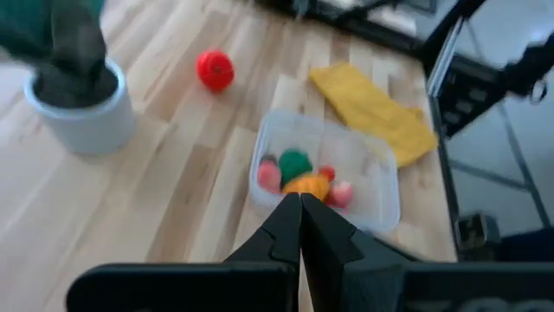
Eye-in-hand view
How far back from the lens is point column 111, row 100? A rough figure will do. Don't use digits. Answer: three hundred one millimetres
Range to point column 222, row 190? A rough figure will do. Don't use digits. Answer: three hundred sixty-one millimetres
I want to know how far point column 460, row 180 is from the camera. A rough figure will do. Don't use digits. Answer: one thousand eight hundred forty-two millimetres
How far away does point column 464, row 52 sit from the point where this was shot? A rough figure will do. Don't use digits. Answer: seven hundred one millimetres
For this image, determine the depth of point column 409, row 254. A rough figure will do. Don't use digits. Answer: three hundred seventy millimetres
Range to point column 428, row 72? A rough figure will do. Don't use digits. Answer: six hundred forty-one millimetres
